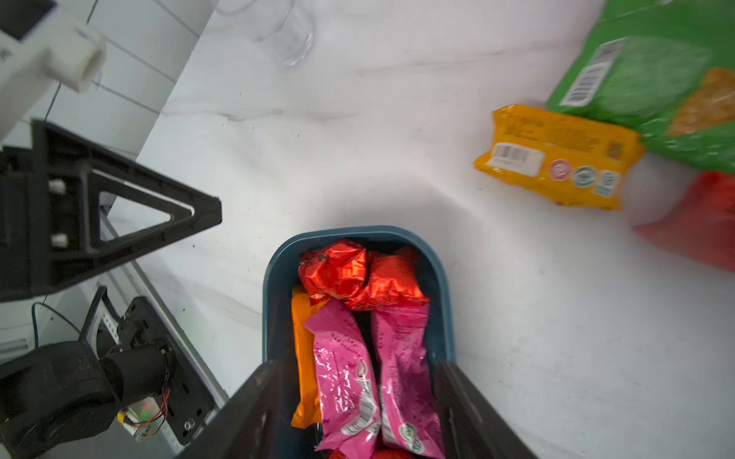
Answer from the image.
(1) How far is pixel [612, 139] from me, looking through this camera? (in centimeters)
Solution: It's about 19.2 cm away.
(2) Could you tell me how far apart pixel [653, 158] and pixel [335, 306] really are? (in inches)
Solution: Around 11.1 in.
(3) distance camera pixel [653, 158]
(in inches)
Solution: About 8.0 in.
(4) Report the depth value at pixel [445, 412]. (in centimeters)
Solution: About 9.3 cm.
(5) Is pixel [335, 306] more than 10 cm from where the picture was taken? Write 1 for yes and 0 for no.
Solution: 1
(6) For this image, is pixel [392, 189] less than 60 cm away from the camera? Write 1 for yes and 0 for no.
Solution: 1
